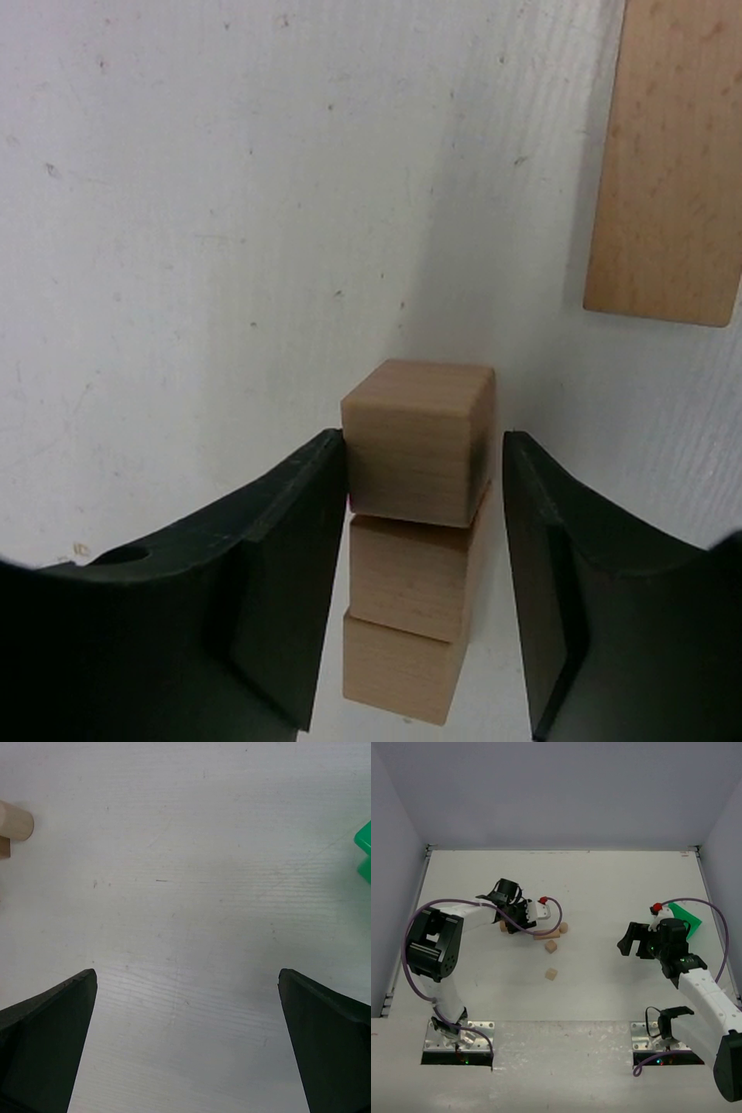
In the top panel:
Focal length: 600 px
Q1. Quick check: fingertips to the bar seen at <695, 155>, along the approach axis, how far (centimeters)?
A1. Approximately 3.0 cm

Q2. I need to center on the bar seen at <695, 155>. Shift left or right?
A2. Right

